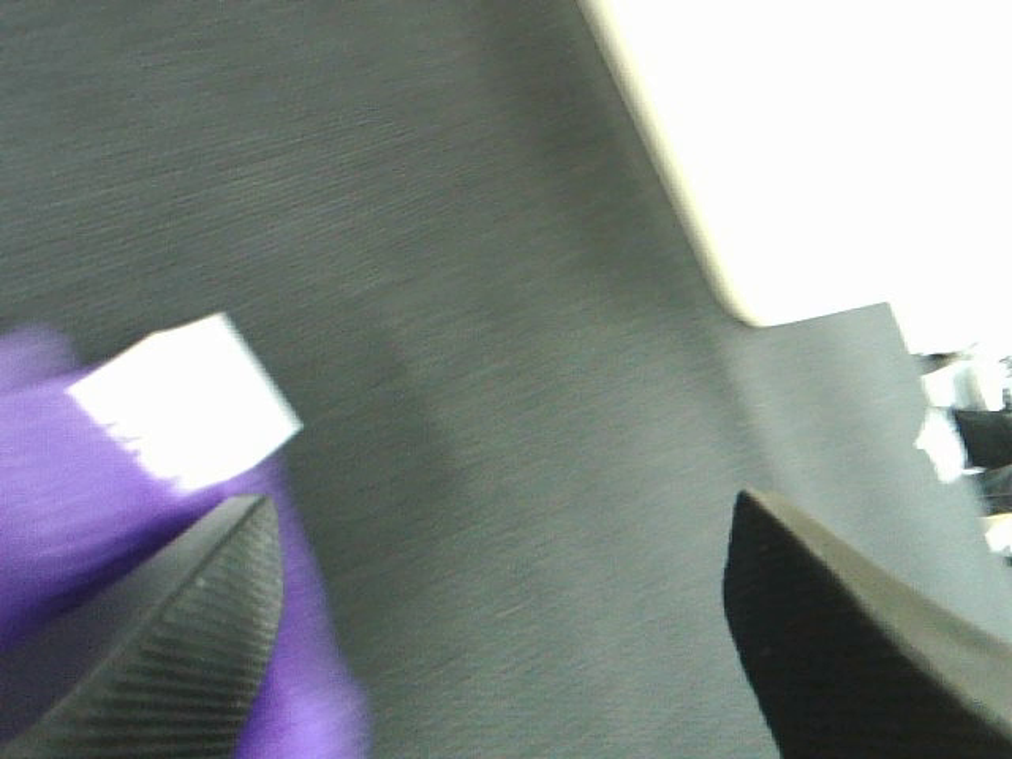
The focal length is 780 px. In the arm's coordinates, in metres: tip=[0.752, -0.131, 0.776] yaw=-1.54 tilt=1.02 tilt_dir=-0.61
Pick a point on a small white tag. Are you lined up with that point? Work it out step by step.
Small white tag: at (182, 399)
Spot straight below the gripper: (334, 571)
Error right in the picture ≈ -0.033 m
Error up in the picture ≈ 0.027 m
Picture right, in the arm's axes = (cos(yaw), sin(yaw)) = (cos(-1.54), sin(-1.54)) = (0.031, -1.000)
Picture up, in the arm's axes = (-sin(yaw), cos(yaw)) = (1.000, 0.031)
Move = error right * picture right + error up * picture up = -0.033 * (0.031, -1.000) + 0.027 * (1.000, 0.031) = (0.026, 0.034) m
Target = tip + move = (0.752, -0.131) + (0.026, 0.034) = (0.778, -0.097) m
Distance to move = sqrt(0.026^2 + 0.034^2) = 0.043 m
Lined up (within 0.02 m)? 0.043 >= 0.02, so no
